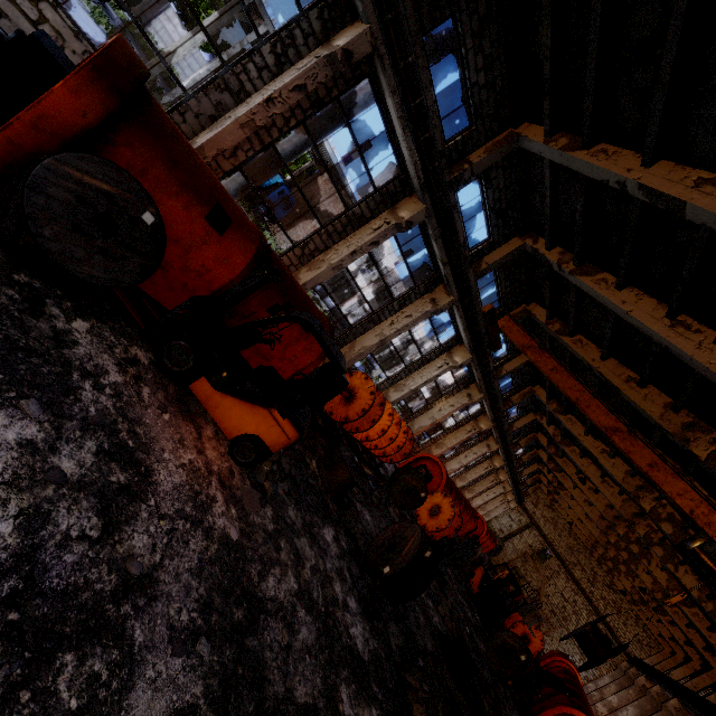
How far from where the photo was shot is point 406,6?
25.1ft

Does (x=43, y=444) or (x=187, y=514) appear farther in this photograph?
(x=187, y=514)

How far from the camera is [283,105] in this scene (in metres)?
8.19

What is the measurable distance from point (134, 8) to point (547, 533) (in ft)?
234

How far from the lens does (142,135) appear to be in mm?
5000

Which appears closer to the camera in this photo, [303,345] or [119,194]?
[119,194]

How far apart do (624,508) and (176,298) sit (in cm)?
2835

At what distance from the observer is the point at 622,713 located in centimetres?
2441

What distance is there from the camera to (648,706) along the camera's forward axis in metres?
24.1

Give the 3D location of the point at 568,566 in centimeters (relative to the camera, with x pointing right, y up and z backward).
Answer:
(2360, -2335, -4006)

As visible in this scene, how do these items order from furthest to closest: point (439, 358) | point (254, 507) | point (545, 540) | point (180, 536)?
1. point (545, 540)
2. point (439, 358)
3. point (254, 507)
4. point (180, 536)

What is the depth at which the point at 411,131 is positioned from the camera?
9438 millimetres

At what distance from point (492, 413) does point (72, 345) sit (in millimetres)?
23056

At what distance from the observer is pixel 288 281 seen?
7.82m

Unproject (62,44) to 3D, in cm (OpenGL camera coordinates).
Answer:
(-571, 605, -690)

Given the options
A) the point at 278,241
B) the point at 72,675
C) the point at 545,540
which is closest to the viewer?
the point at 72,675

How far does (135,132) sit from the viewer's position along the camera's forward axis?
4.93m

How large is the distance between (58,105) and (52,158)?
0.85 m

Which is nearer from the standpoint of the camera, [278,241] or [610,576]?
[278,241]

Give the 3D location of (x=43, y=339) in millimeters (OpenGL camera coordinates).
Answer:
(-3459, 203, -3932)

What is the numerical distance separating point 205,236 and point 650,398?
16.2 m

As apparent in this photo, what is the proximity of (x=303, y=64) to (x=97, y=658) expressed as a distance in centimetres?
1047

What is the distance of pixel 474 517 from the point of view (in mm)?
27297
